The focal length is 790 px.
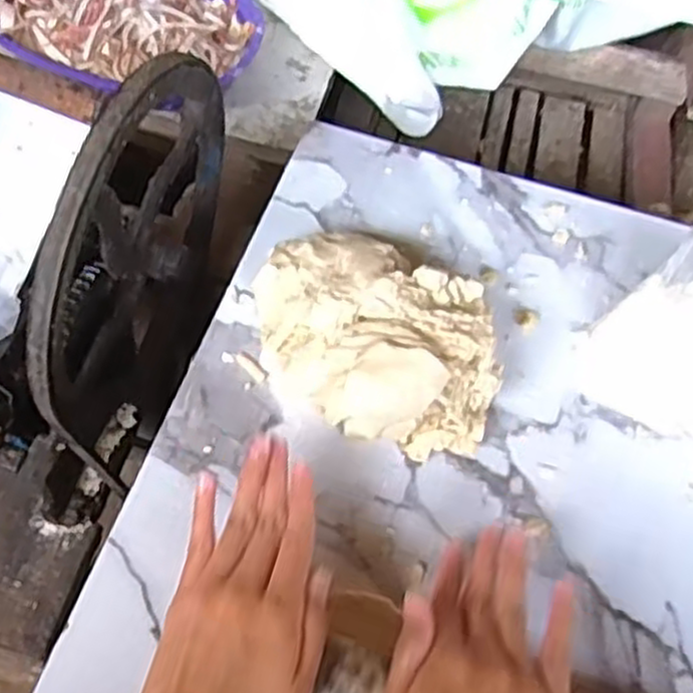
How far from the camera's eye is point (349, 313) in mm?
464

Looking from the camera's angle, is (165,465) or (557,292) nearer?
(165,465)

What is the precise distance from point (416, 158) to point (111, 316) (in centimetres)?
26.0

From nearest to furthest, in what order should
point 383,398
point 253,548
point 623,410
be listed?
point 253,548, point 383,398, point 623,410

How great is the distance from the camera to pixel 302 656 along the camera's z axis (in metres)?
0.36

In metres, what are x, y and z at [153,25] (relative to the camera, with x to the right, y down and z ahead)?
(-0.205, -0.341, 0.824)

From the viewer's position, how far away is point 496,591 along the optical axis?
415mm

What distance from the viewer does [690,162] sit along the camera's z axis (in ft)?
3.96

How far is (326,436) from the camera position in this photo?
0.48m

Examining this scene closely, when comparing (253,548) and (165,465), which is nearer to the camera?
(253,548)

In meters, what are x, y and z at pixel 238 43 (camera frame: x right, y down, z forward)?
(-0.122, -0.339, 0.876)

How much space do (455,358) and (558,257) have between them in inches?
6.36

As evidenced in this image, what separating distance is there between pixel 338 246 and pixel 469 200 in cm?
13.3

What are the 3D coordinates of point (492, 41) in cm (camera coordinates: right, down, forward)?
(16.9, -35.5, 93.3)

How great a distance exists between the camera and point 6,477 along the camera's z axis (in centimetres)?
66.3

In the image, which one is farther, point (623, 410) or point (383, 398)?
point (623, 410)

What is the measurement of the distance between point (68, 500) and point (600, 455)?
0.43 metres

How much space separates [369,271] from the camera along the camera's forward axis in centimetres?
48.1

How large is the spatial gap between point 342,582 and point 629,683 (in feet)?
0.52

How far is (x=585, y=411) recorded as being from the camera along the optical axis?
1.675ft

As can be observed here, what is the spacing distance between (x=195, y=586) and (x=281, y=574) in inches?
1.65

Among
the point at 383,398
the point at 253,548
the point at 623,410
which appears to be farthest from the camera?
the point at 623,410

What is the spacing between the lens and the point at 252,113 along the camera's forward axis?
0.90 m
